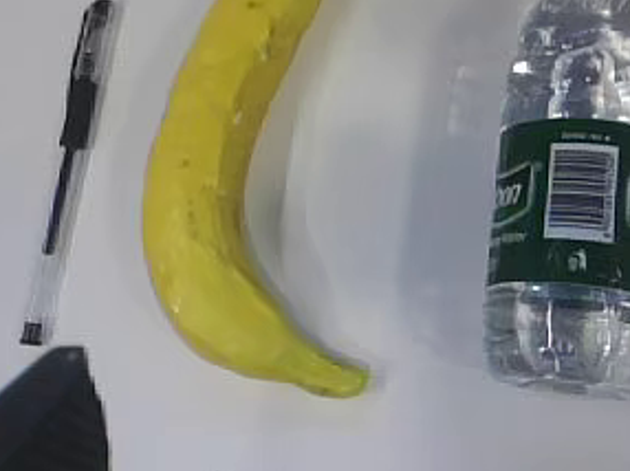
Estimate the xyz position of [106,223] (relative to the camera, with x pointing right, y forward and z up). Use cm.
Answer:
(-8.5, 44.9, 0.5)

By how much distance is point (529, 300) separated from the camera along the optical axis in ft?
1.077

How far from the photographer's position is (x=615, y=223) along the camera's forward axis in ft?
1.063

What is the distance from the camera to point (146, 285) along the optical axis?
1.432ft

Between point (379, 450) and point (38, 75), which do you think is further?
point (38, 75)

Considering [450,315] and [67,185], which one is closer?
[450,315]

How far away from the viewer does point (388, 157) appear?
415 millimetres

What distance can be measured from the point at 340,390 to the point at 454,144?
10.2 centimetres

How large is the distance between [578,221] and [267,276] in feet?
0.451

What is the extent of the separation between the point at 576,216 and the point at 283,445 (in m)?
0.143

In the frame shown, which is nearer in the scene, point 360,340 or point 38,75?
point 360,340

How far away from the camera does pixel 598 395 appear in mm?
354

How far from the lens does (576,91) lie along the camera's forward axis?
33.9 cm

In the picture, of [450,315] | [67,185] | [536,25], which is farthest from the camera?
[67,185]

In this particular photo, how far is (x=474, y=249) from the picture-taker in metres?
0.395

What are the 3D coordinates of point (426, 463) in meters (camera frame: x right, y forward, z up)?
(0.039, 0.383, -0.079)

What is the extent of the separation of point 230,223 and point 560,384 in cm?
13.7

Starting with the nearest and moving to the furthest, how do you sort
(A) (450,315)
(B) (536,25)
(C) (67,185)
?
1. (B) (536,25)
2. (A) (450,315)
3. (C) (67,185)

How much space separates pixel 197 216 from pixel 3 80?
0.473ft

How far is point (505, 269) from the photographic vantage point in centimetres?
33.8

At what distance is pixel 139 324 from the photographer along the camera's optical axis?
433mm

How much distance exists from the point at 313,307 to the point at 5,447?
315 mm

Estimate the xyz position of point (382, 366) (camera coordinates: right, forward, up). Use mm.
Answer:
(25, 397, -47)
